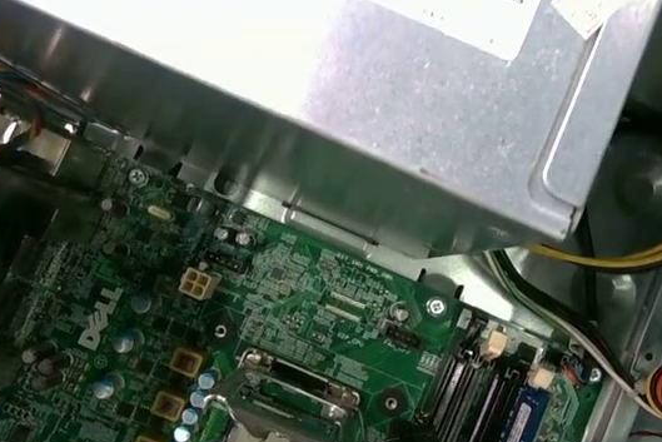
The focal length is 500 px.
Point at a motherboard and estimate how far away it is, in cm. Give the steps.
Pixel: (204, 354)
Edge pixels: (0, 345), (563, 345)
Apparent size = 563 - 0 = 563 px
True size ~ 22.7 cm
Depth = focal length * true size / apparent size = 500 * 22.7 / 563 = 20.2 cm
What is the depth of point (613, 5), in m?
0.068
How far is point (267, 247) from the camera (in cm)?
20.4
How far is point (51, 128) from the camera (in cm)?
17.3
